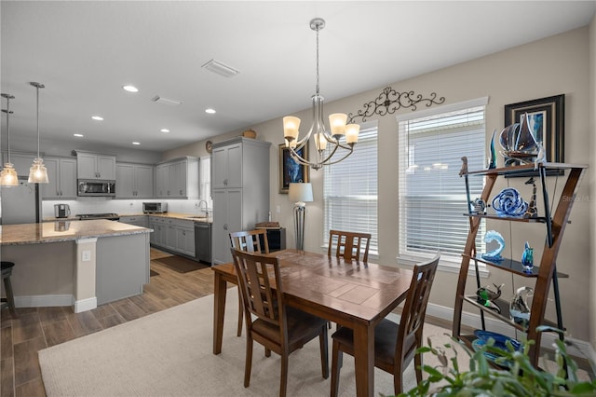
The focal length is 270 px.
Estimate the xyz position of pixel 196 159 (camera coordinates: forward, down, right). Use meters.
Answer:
(6.61, -0.94, -2.48)

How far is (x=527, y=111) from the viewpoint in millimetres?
2439

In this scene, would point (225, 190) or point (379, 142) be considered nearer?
point (379, 142)

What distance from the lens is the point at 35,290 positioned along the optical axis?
3277 millimetres

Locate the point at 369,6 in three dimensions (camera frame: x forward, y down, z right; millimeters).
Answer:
(2002, -1418, 525)

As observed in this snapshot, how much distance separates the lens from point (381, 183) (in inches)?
134

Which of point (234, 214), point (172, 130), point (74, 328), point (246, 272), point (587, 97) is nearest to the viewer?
point (246, 272)

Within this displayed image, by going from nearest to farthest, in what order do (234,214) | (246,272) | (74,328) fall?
(246,272) → (74,328) → (234,214)

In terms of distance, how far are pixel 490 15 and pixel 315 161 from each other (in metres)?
2.57

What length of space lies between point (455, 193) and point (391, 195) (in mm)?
685

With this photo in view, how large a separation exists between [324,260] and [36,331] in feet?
9.70

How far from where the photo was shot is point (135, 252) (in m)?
3.60

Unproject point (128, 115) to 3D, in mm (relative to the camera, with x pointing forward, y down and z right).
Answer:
(4500, -1381, -2801)

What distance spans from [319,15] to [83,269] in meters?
3.65

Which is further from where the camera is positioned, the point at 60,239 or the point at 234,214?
the point at 234,214

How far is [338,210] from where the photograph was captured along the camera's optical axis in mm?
3906

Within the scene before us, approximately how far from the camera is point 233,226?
4.65 meters

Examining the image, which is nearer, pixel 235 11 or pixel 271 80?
pixel 235 11

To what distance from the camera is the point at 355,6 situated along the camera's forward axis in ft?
6.59

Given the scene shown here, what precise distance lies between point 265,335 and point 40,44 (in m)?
3.14

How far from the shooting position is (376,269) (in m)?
2.29

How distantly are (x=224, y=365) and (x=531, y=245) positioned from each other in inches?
113

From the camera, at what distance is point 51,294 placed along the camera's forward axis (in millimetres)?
3309
